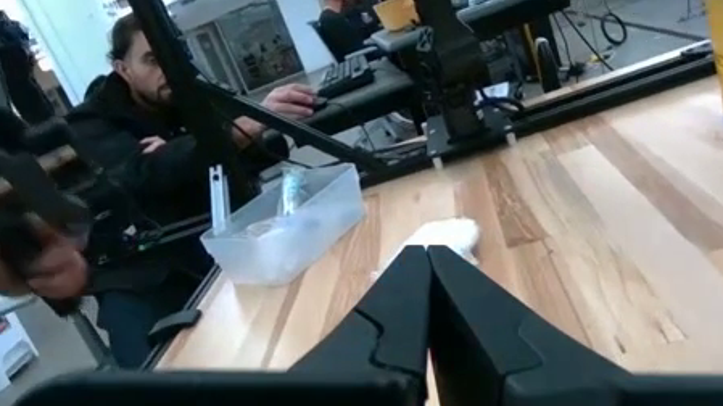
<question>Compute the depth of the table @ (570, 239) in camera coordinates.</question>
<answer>around 45.4 cm</answer>
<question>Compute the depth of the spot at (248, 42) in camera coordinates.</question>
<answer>around 492.3 cm</answer>
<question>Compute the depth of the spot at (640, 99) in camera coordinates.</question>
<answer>around 68.5 cm</answer>
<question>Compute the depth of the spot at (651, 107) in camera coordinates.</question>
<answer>around 64.7 cm</answer>
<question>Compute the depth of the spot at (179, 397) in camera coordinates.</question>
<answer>around 3.6 cm</answer>
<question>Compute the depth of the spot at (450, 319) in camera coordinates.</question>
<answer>around 8.2 cm</answer>
